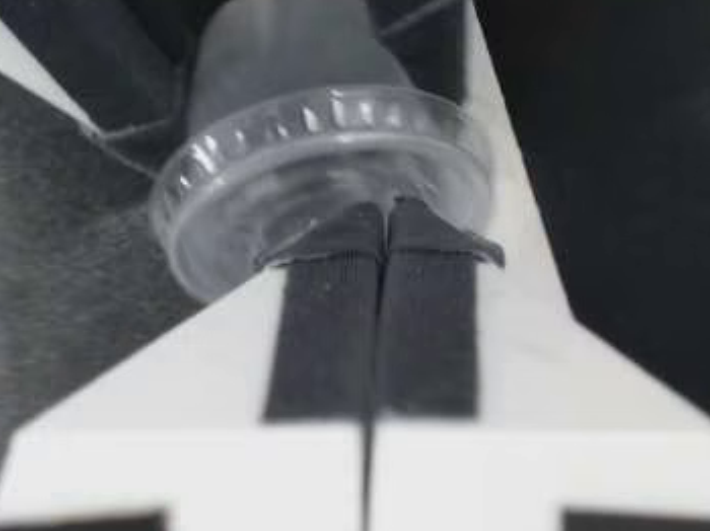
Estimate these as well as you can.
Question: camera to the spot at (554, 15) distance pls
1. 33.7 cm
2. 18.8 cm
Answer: 2. 18.8 cm

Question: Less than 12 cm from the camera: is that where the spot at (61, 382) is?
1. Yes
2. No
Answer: 2. No

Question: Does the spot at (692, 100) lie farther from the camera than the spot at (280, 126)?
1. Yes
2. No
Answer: 1. Yes

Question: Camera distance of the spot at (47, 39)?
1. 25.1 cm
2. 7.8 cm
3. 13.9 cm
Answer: 3. 13.9 cm

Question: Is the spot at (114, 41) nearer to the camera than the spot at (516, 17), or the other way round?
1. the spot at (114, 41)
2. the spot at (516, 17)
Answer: 1. the spot at (114, 41)

